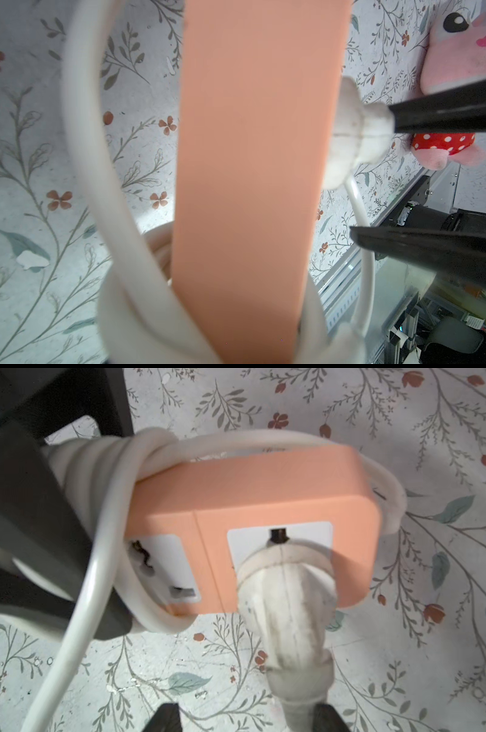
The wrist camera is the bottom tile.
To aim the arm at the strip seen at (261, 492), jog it 0 cm right and 6 cm up.
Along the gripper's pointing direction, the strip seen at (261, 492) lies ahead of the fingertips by 3 cm.
